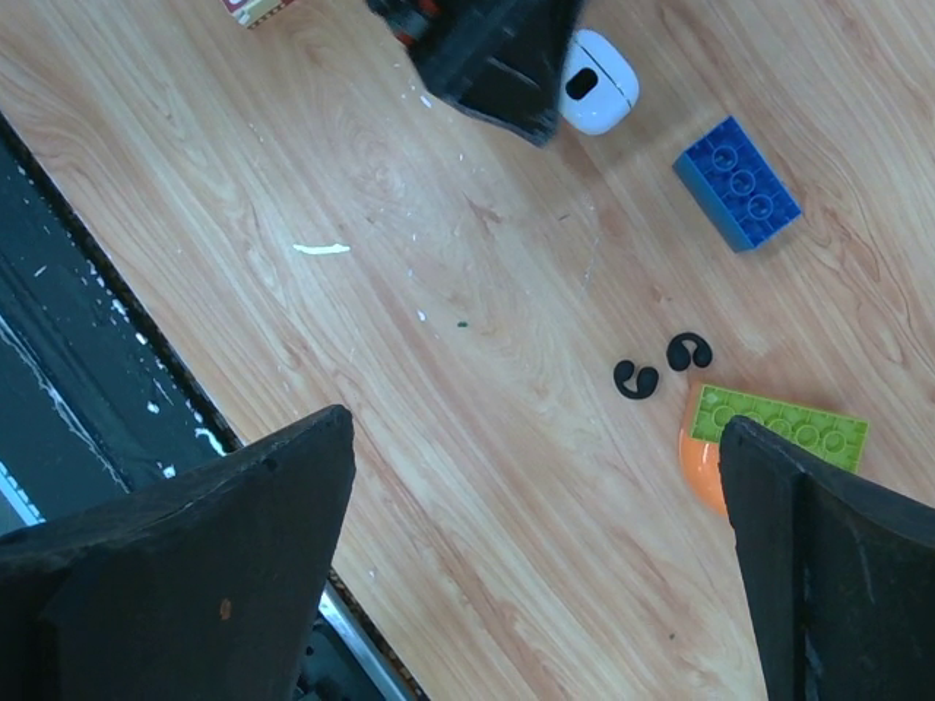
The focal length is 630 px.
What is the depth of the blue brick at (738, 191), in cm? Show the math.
Actual size: about 6.4 cm
Edges: (701, 141), (772, 237)
Apparent size = sqrt((772 - 701)^2 + (237 - 141)^2) = 119 px
Distance = focal length * actual size / apparent size = 630 * 6.4 / 119 = 33.9 cm
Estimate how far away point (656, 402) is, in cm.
38.1
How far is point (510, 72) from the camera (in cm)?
25.4
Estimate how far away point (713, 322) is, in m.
0.377
